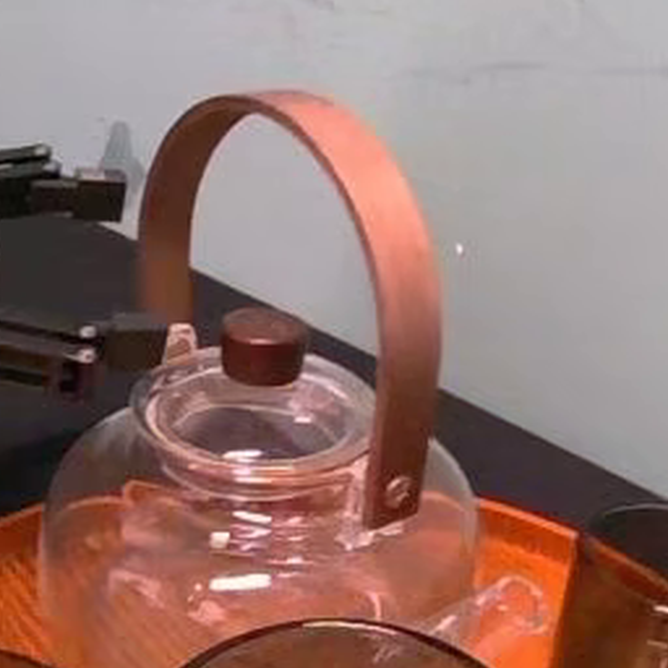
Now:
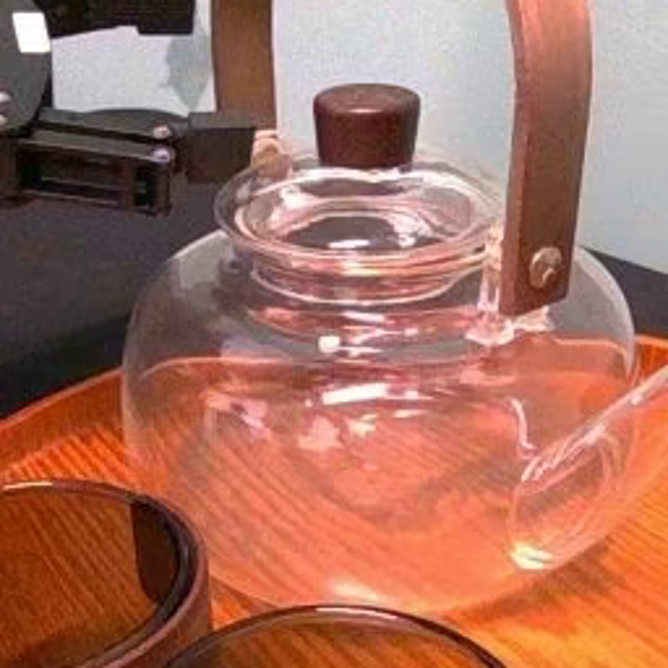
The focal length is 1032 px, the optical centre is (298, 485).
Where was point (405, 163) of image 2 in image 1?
[294, 378]
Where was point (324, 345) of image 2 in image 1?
[216, 539]
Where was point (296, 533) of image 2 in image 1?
out of view
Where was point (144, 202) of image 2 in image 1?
[69, 388]
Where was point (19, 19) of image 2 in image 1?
out of view
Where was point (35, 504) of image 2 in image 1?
out of view
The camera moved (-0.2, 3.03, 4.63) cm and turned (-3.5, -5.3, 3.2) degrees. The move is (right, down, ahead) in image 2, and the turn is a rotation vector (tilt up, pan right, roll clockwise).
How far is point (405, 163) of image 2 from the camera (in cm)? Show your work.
In image 1: (294, 378)
Lens distortion: small
Without the rotation = (294, 378) rotated by (3.5, 5.3, -3.2) degrees = (382, 311)
Shift in y = 311 - 163 = 148 px
Pixels from centre = 311 - 485 = -174 px
Depth = (focal length * move down - pixels from centre * move ahead) / shift = (1032 * 3.03 - (-174) * 4.63) / 148 = (3126.96 - (-805.62)) / 148 = 3932.58 / 148 = 26.6 cm
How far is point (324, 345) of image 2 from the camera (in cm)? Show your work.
In image 1: (216, 539)
Lens distortion: small
Without the rotation = (216, 539) rotated by (3.5, 5.3, -3.2) degrees = (313, 478)
Shift in y = 478 - 345 = 133 px
Pixels from centre = 478 - 485 = -7 px
Depth = (focal length * move down - pixels from centre * move ahead) / shift = (1032 * 3.03 - (-7) * 4.63) / 133 = (3126.96 - (-32.41)) / 133 = 3159.37 / 133 = 23.8 cm
